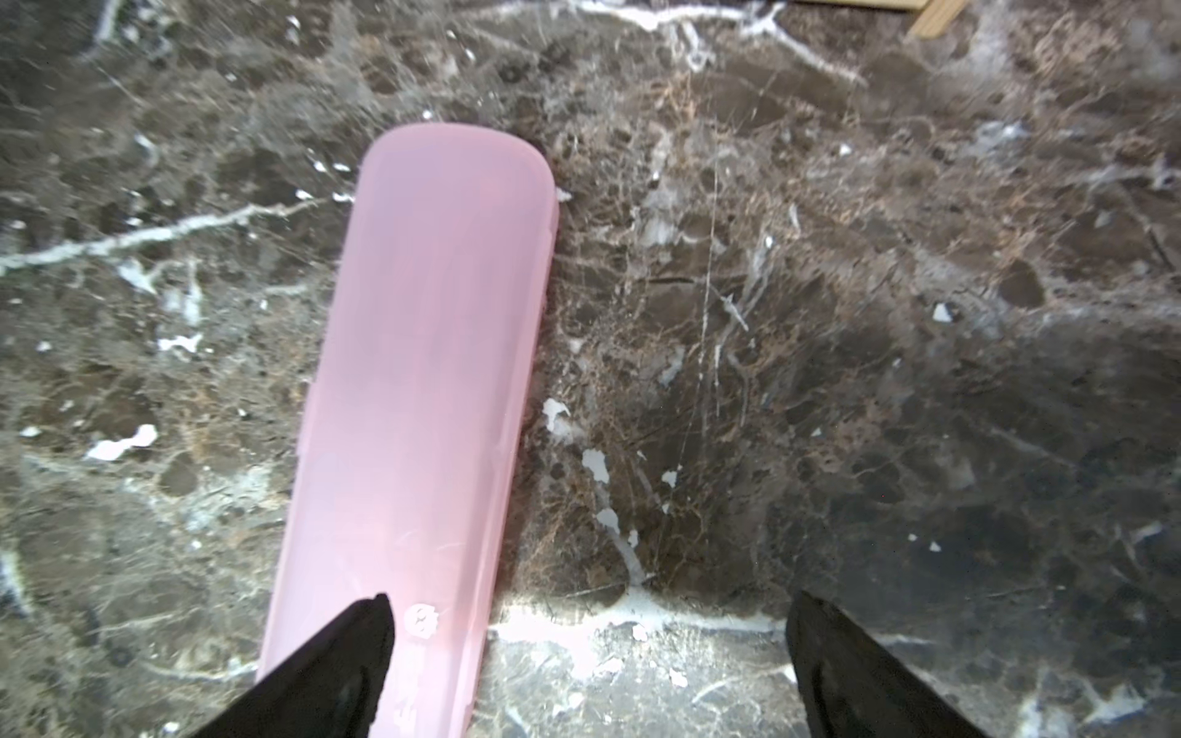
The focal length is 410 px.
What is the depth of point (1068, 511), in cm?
14.3
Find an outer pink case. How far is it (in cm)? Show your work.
Position in the image: (416, 395)
Opposite edges: (305, 411), (515, 448)
Size in the image = sqrt((515 - 305)**2 + (448 - 411)**2) = 213 px
Physical size ~ 8.7 cm
Depth = focal length * physical size / size in the image = 410 * 8.7 / 213 = 16.7 cm
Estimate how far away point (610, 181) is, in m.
0.165
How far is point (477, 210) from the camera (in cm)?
16.7
